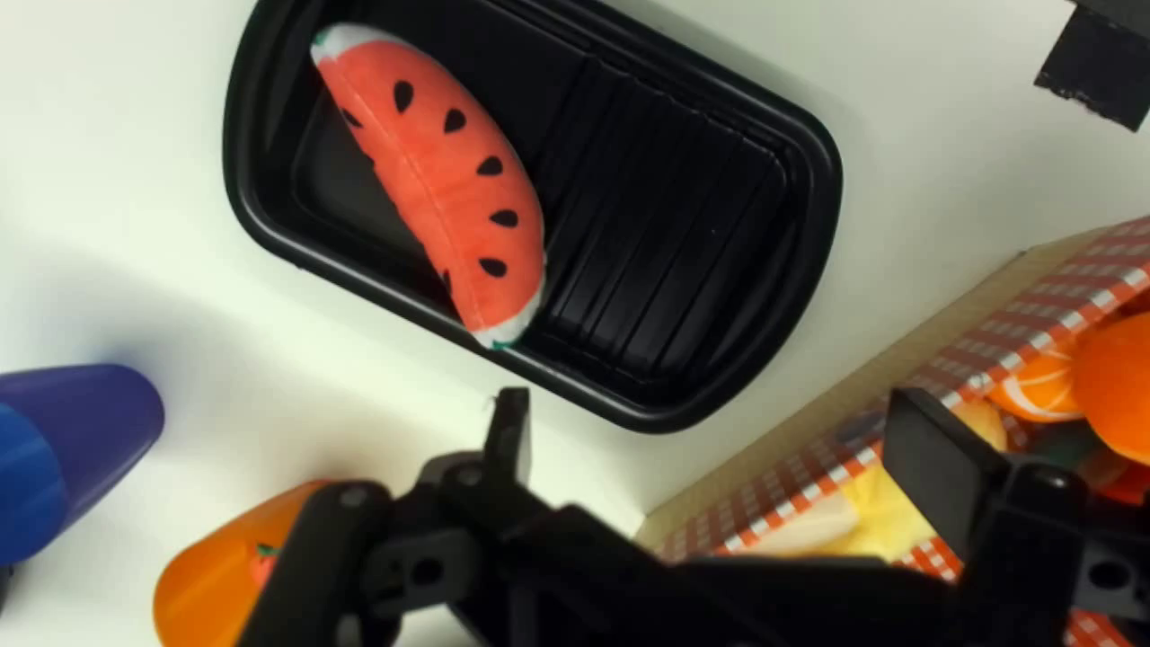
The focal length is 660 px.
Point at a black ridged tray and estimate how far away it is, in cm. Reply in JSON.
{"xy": [669, 233], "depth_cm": 30.3}
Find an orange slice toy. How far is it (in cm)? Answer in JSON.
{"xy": [1037, 387], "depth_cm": 26.0}
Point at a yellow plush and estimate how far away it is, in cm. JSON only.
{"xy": [884, 521], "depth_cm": 26.2}
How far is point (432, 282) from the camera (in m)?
0.308
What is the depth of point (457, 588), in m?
0.117
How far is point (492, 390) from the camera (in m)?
0.327
